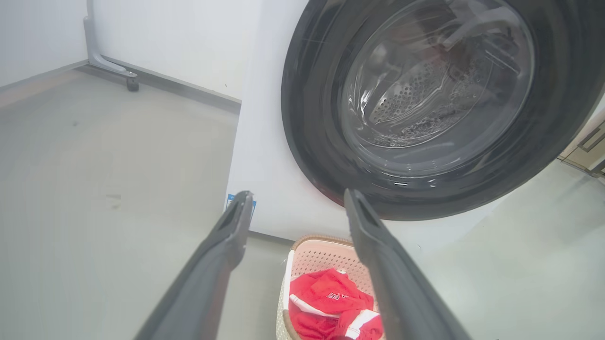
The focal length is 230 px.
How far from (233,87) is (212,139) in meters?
0.291

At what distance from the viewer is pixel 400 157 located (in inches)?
17.96

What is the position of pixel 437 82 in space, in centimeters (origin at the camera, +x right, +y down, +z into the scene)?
(23.0, -17.0, 39.4)

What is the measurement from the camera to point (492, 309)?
712mm

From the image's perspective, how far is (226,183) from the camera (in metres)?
0.746

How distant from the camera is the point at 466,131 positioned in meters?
0.401

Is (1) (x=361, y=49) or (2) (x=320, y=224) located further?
(2) (x=320, y=224)

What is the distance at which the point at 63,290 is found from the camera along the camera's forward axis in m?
0.405

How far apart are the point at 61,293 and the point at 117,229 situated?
157 mm

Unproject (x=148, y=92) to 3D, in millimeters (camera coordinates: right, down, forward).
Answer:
(-706, -402, 1033)

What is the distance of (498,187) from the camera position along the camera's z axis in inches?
15.30

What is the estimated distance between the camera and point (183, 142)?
2.747 ft

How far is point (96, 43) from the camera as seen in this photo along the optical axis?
94.7 cm

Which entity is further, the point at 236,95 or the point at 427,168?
the point at 236,95

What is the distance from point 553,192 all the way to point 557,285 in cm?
99.6

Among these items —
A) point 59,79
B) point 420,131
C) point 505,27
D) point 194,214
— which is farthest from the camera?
point 59,79

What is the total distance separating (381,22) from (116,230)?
66.5 centimetres
